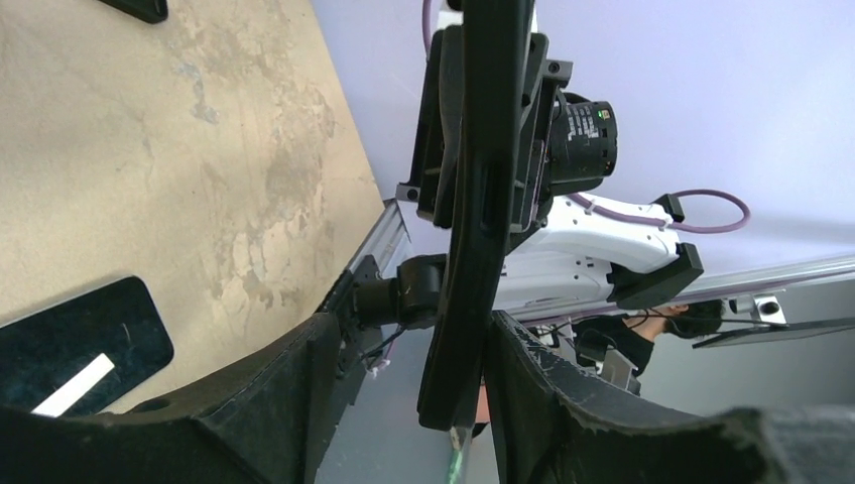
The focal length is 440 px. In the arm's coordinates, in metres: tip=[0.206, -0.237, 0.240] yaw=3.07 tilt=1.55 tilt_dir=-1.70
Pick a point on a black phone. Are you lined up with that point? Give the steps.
Black phone: at (87, 348)
Spot straight below the gripper: left of the image
Error right in the image ≈ 0.032 m
Error up in the image ≈ 0.041 m
Image right, in the arm's axes = (cos(yaw), sin(yaw)) = (cos(3.07), sin(3.07)) = (-0.997, 0.072)
Image up, in the arm's axes = (-sin(yaw), cos(yaw)) = (-0.072, -0.997)
Move = error right * image right + error up * image up = 0.032 * (-0.997, 0.072) + 0.041 * (-0.072, -0.997) = (-0.035, -0.039) m
Goal = tip + move = (0.206, -0.237) + (-0.035, -0.039) = (0.171, -0.276) m
Length of the move = sqrt((-0.035)^2 + (-0.039)^2) = 0.052 m
Lined up (within 0.02 m)? 0.052 >= 0.02, so no
